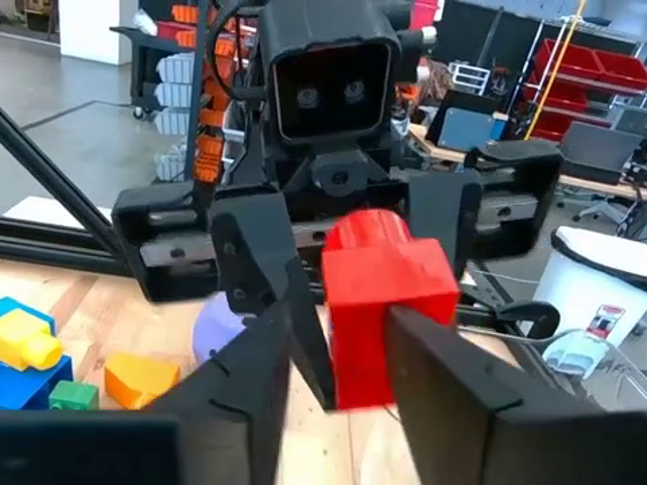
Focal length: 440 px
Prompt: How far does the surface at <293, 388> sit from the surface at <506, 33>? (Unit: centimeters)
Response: 484.3 centimetres

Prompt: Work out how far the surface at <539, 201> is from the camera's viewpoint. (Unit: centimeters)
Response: 19.2 centimetres

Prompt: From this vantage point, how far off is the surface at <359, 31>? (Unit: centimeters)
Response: 15.5 centimetres

